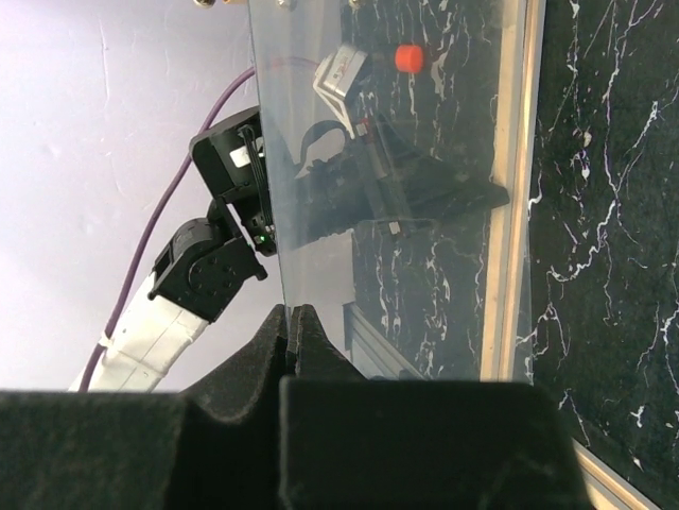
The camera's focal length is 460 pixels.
closer one? pixel (77, 52) / pixel (441, 62)
Options: pixel (77, 52) | pixel (441, 62)
pixel (441, 62)
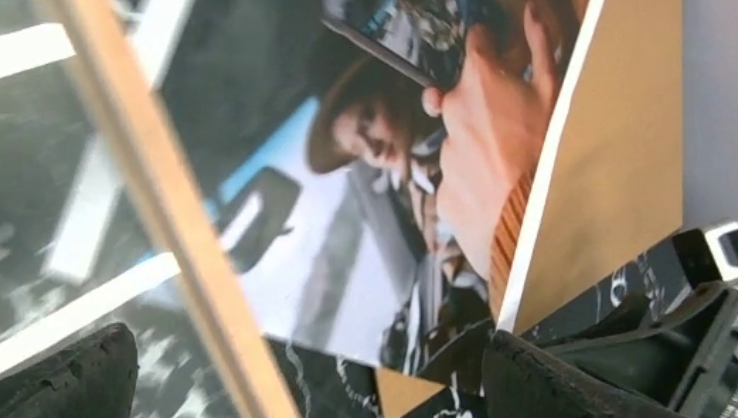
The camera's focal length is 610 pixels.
closer one? pixel (170, 177) / pixel (733, 301)
Options: pixel (170, 177) | pixel (733, 301)
pixel (170, 177)
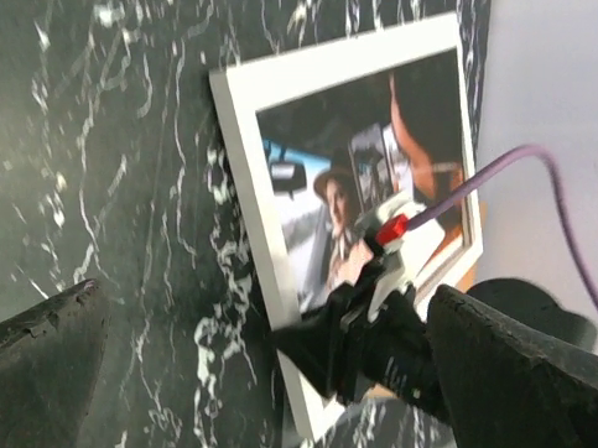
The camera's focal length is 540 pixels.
closer one? pixel (395, 332) / pixel (232, 412)
Options: pixel (395, 332) | pixel (232, 412)
pixel (395, 332)
